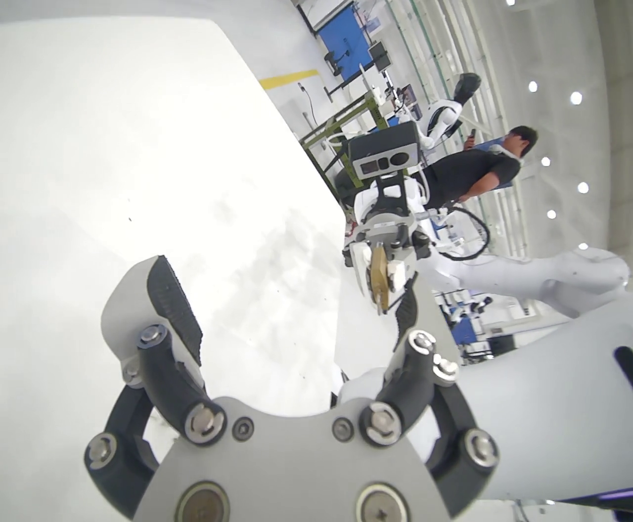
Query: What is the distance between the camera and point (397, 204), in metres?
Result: Roughly 0.301 metres.
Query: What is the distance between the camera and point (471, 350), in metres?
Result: Roughly 4.652 metres.
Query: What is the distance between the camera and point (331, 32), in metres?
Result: Roughly 4.230 metres.
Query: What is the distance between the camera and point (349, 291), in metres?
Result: Roughly 2.230 metres.
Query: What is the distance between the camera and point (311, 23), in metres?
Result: Roughly 4.171 metres.
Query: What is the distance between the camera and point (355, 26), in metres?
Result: Roughly 4.068 metres.
